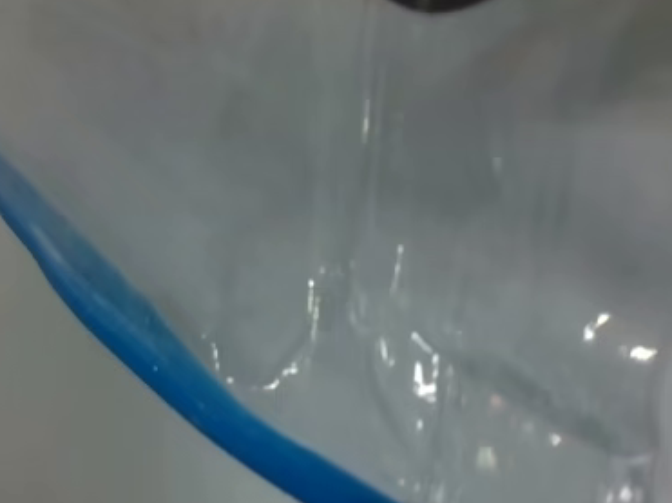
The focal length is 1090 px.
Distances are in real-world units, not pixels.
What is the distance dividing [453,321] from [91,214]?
0.603 ft

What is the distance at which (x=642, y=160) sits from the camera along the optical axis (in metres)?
0.212

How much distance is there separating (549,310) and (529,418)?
23 mm

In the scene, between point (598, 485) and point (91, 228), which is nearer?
point (598, 485)

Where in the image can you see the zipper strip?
[236,413]

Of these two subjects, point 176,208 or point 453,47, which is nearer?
point 453,47

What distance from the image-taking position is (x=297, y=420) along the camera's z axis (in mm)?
284

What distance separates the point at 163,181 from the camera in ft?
1.157

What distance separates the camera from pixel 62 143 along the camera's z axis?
0.412 meters

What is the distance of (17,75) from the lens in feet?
1.478

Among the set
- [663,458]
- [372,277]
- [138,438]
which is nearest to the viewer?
[663,458]

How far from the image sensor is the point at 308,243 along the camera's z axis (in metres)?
0.289

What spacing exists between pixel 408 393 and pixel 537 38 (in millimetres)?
84

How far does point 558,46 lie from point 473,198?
1.47 inches

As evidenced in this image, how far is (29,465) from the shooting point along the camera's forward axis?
41.9 cm

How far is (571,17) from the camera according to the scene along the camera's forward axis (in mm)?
227

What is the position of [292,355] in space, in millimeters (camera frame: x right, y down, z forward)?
(-11, 28, 287)

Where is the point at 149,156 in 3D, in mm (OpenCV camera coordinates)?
(-62, -32, 361)
